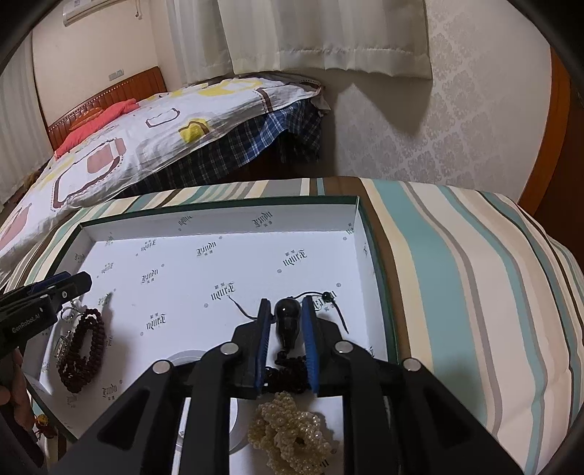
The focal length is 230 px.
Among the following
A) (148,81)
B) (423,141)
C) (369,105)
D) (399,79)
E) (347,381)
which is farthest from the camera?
(148,81)

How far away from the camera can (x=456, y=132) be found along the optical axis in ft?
1.309

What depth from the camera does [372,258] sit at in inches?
5.17

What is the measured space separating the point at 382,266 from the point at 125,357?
19.4cm

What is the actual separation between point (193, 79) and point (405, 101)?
118.0cm

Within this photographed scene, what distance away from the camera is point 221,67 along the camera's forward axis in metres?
0.804

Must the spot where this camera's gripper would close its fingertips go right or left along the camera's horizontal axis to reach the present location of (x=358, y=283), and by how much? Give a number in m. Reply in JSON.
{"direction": "right", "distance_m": 0.051}

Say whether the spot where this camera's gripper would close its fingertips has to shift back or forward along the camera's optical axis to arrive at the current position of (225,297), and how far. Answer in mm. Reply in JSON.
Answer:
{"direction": "forward", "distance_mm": 26}

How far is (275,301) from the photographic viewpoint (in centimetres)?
14.9

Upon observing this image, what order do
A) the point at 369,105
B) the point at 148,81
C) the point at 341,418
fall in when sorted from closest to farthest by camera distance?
the point at 341,418
the point at 369,105
the point at 148,81

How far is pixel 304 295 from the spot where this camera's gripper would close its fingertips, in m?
0.025

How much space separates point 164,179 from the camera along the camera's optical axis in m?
0.511

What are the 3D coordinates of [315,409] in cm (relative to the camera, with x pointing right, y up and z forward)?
(1.7, -8.8, 10.0)

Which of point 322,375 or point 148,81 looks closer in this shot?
point 322,375

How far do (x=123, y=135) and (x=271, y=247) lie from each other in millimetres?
678

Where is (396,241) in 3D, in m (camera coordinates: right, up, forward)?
(0.094, 0.008, 0.171)

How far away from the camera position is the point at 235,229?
7.55 inches

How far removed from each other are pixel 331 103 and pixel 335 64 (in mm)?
165

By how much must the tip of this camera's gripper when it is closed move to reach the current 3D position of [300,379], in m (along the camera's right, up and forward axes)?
(0.008, -0.033, -0.023)

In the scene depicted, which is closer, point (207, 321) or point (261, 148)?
point (207, 321)

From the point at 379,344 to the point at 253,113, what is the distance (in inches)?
26.04

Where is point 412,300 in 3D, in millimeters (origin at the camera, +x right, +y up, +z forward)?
(89, -35, 136)

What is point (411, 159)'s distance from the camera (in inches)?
22.59

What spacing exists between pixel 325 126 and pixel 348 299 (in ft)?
2.635

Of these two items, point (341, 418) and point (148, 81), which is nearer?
point (341, 418)

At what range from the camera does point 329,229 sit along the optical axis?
18.3 centimetres

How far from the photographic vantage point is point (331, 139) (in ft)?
2.543
